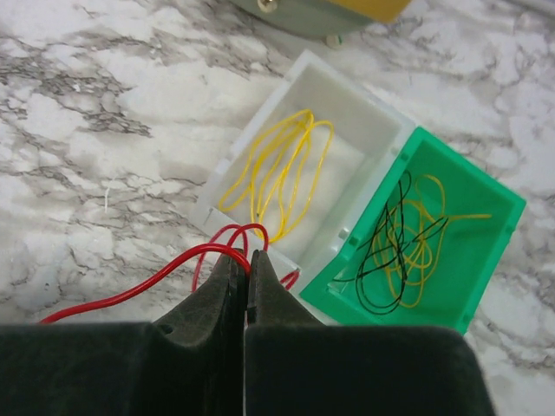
pixel 479,36 range from camera: 18.4 in.
pixel 137,137 to pixel 328,25 straight line: 8.7 in.
measured depth of pixel 177,242: 14.1 in.
